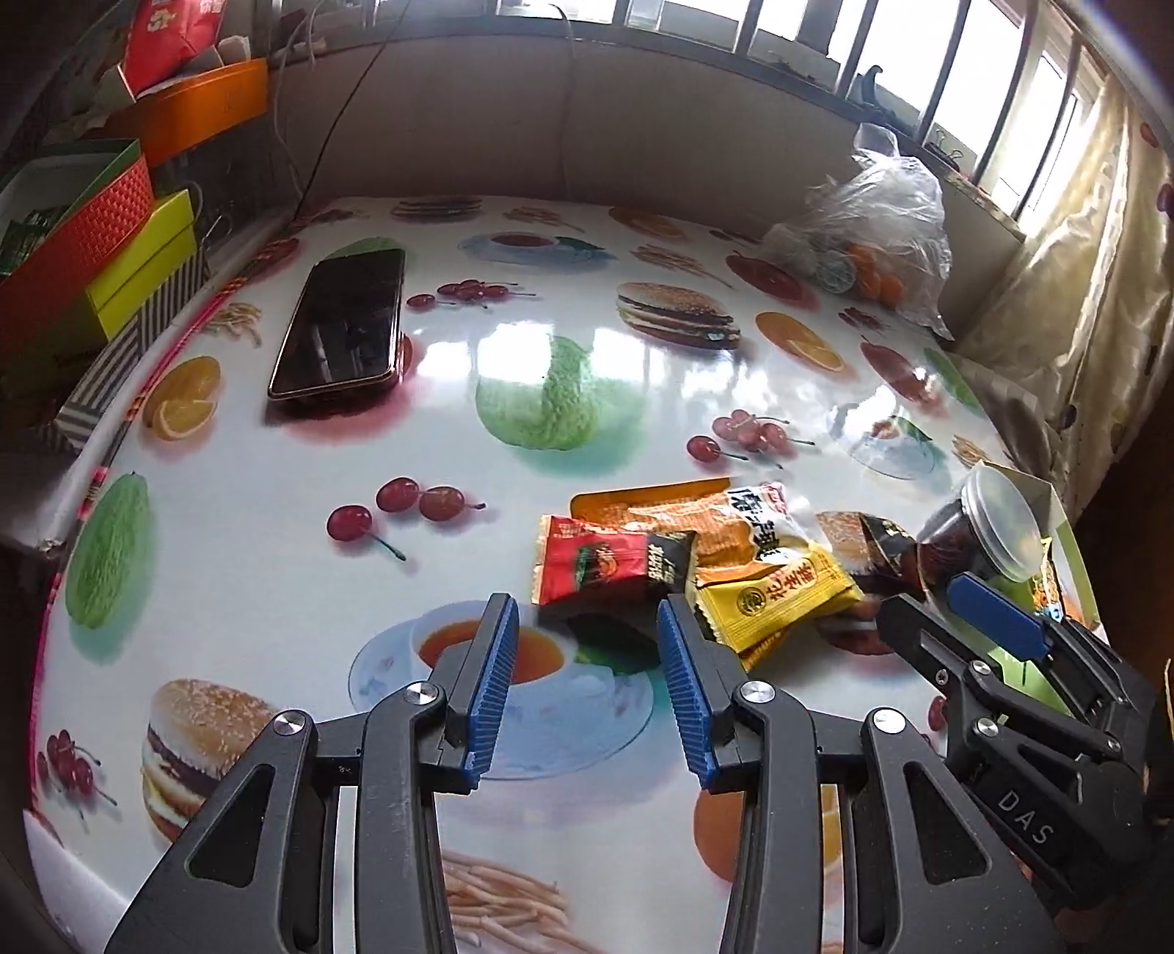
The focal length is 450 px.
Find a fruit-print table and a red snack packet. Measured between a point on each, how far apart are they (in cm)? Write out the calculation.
Fruit-print table: at (294, 588), depth ≈ 15.3 cm
Red snack packet: at (613, 569), depth ≈ 16.2 cm
Offset in the image plane ≈ 12.8 cm
Depth offset = 16.2 − 15.3 = 0.9 cm
Distance = √(offset in the image plane² + depth offset²) = √(12.8² + 0.9²) = 12.8 cm
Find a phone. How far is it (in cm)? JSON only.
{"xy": [342, 335], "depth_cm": 22.7}
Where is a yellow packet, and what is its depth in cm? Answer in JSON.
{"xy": [786, 599], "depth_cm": 16.4}
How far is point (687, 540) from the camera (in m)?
0.176
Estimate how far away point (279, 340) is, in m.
0.231
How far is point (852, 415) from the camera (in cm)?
27.3
